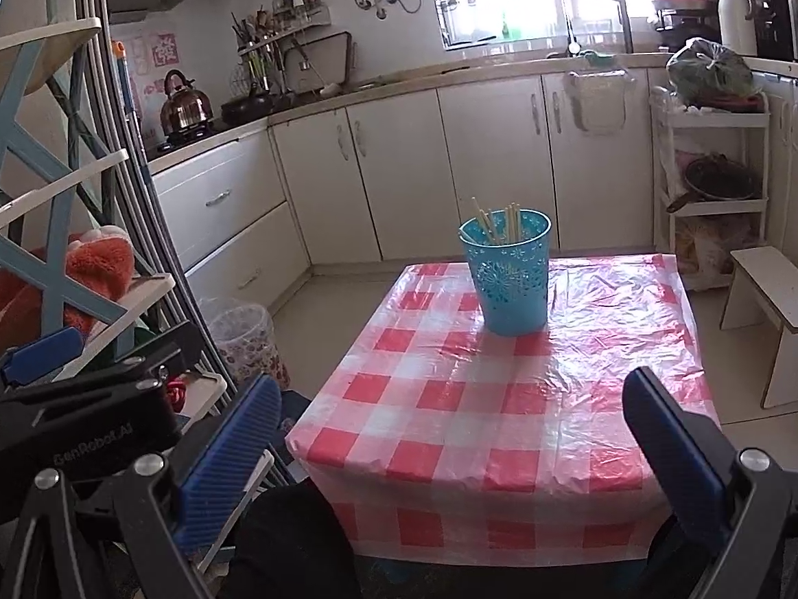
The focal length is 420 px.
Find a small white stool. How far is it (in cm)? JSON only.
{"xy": [789, 319], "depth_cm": 70.4}
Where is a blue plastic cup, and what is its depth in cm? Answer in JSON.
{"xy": [508, 275], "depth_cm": 56.8}
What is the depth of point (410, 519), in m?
0.43
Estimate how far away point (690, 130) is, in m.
1.21
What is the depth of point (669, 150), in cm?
111.5
